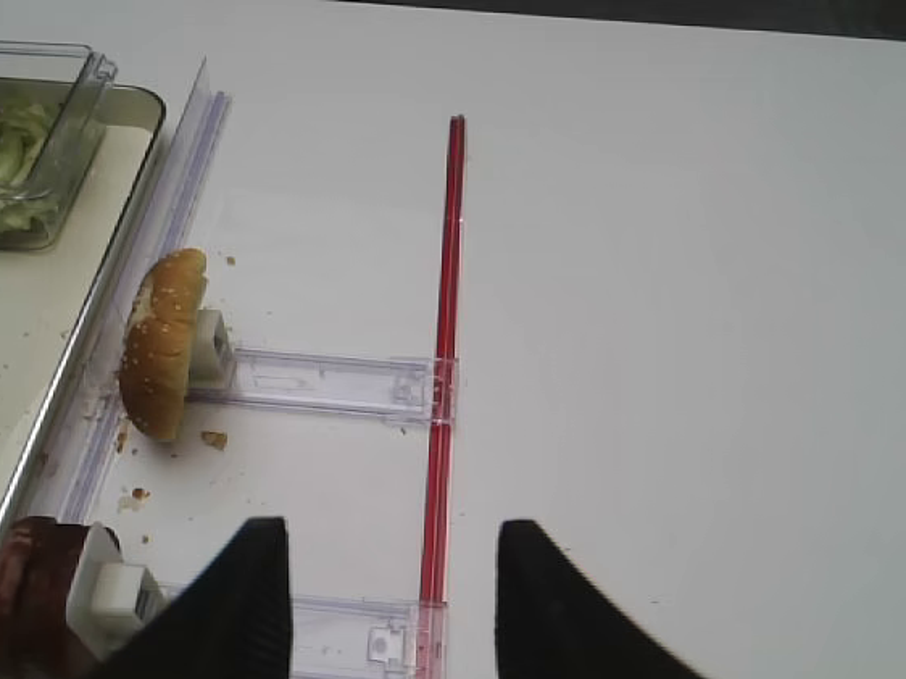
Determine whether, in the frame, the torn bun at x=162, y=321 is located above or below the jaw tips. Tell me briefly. The torn bun at x=162, y=321 appears above the jaw tips in the frame.
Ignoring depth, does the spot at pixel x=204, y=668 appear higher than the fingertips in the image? No.
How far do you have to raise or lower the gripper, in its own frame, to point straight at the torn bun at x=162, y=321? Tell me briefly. It's 32 millimetres down in the gripper's frame.
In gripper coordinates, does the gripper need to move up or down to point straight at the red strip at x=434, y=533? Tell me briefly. Move the gripper down.
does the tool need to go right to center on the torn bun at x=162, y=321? no
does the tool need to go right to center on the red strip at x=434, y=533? yes
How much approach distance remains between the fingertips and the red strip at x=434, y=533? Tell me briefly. I'd say 209 millimetres.
